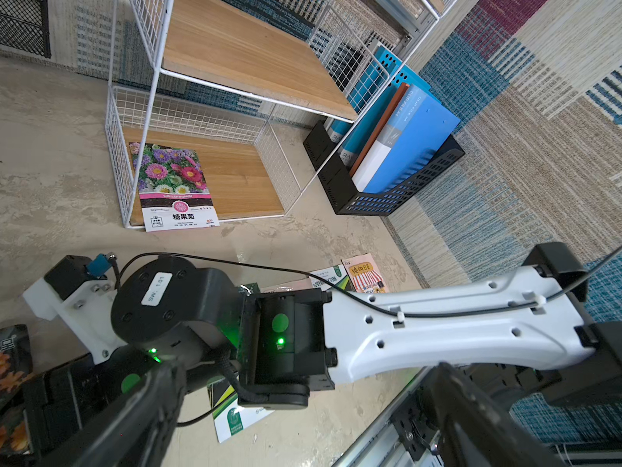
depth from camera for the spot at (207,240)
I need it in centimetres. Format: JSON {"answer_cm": 44.3}
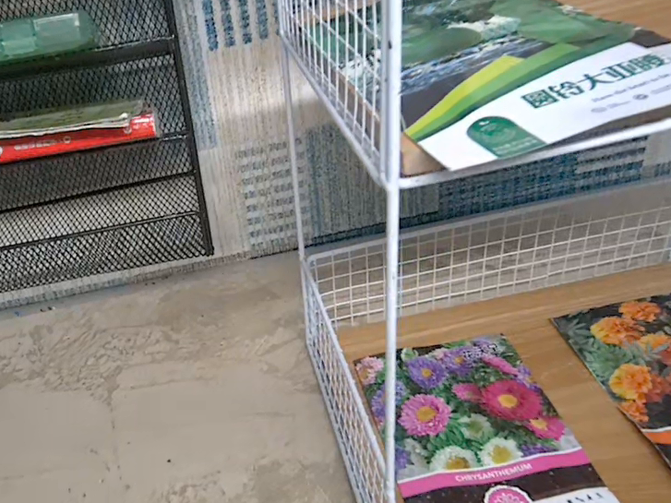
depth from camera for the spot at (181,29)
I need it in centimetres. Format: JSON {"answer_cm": 52.8}
